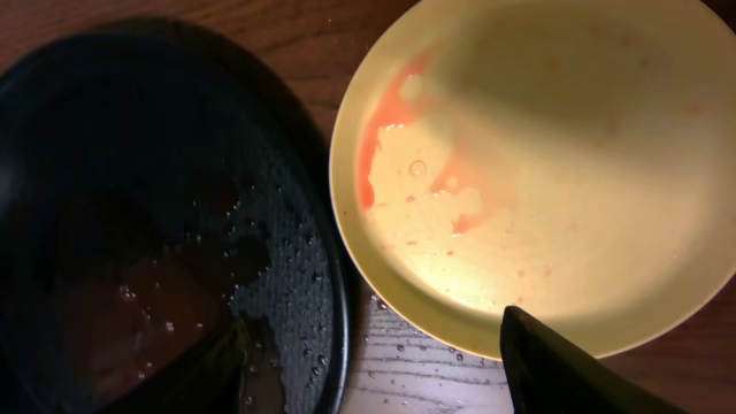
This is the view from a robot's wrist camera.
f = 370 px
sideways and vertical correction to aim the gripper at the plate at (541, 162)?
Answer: The planar move that aligns the end effector with the plate at (541, 162) is 8.8 cm to the right and 1.3 cm up.
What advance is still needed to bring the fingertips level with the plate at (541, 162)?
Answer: For the fingertips to be even with the plate at (541, 162), the arm must advance 10.9 cm.
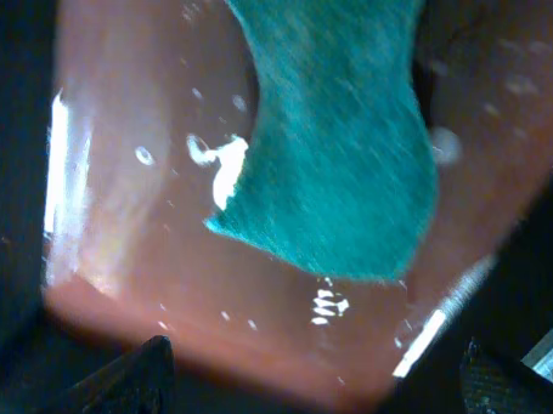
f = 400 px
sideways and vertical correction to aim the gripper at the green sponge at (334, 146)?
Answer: The planar move that aligns the end effector with the green sponge at (334, 146) is 0.5 cm to the right and 4.3 cm up.
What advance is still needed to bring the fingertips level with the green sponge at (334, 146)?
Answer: For the fingertips to be even with the green sponge at (334, 146), the arm must advance 3.5 cm.
